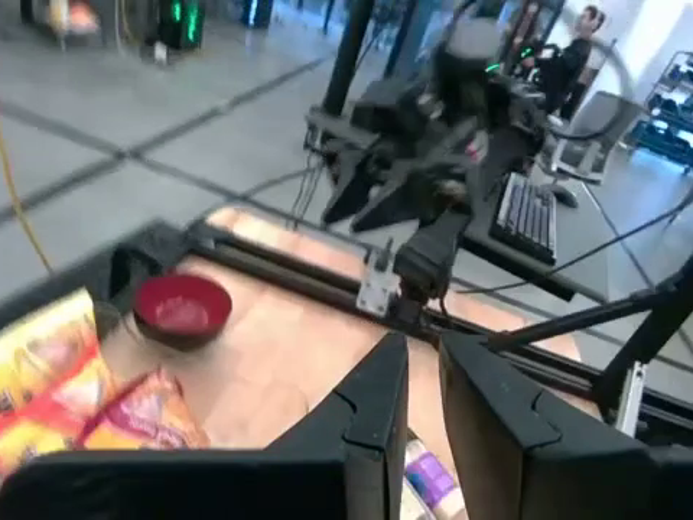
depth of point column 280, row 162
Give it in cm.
318.7cm
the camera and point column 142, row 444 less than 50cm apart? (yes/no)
yes
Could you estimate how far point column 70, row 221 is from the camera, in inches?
80.9in
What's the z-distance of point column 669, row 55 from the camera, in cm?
412.5cm
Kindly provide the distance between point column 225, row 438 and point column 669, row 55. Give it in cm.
520.3cm
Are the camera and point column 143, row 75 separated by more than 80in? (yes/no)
yes
